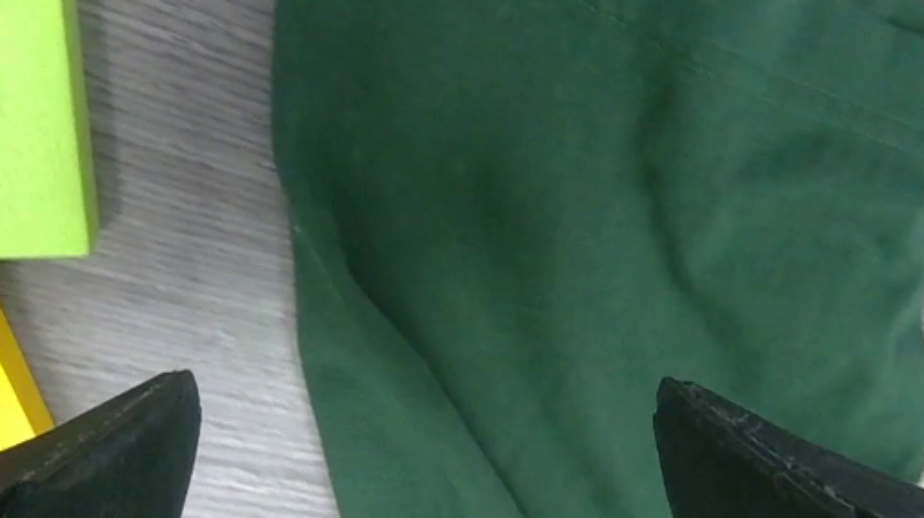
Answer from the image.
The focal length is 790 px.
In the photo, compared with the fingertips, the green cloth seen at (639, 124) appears higher.
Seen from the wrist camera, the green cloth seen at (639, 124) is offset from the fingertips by 4.6 cm right.
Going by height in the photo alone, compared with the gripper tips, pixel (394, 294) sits higher.
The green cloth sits 16.8 cm from the camera.
